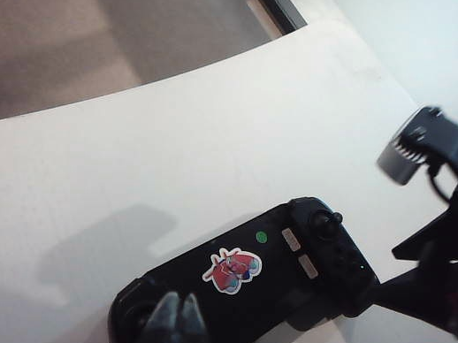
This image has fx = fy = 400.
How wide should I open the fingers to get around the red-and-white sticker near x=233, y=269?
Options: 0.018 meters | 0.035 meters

0.035 meters

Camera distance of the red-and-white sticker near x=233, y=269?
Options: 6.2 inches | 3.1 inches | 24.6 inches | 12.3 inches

12.3 inches

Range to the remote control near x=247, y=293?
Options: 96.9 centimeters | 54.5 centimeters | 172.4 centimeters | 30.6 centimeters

30.6 centimeters

